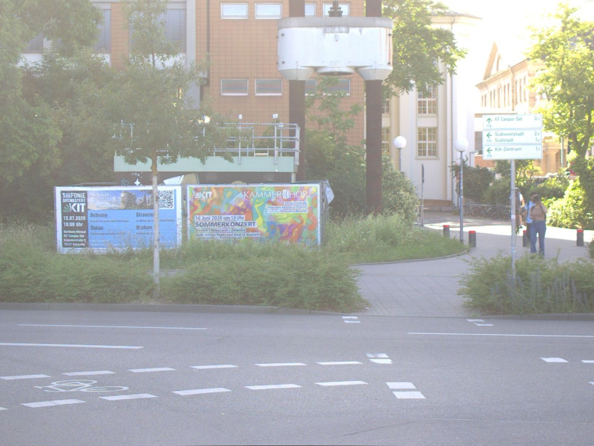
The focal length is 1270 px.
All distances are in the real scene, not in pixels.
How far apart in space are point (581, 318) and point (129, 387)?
10709 millimetres

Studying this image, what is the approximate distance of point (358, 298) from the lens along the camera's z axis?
873 inches

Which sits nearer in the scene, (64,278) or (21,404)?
(21,404)

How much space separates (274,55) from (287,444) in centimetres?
5265

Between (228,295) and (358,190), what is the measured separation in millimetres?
20656

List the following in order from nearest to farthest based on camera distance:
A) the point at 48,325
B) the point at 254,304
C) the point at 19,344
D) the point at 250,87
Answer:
the point at 19,344, the point at 48,325, the point at 254,304, the point at 250,87

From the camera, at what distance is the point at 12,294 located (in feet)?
75.5

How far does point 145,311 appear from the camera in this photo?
2218 cm

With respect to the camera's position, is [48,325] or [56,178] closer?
[48,325]

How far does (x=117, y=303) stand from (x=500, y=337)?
7.74 metres

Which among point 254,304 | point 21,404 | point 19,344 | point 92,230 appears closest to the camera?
point 21,404

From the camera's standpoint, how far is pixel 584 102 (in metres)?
57.7

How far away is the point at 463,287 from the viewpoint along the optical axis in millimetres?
25332

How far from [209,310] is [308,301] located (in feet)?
5.73

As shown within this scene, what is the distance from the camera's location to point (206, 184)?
106 ft

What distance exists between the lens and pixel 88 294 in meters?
23.1

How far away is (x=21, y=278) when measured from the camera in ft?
75.0

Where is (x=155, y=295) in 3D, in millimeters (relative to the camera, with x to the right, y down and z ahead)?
(-2555, 1292, 22903)

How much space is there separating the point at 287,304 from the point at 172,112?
3.92 metres

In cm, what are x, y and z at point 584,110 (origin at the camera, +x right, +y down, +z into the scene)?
(1361, -527, 6038)

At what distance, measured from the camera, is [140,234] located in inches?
1283

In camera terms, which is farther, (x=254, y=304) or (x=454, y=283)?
(x=454, y=283)

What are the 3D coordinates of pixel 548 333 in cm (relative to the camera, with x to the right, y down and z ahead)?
(360, 157, 1827)
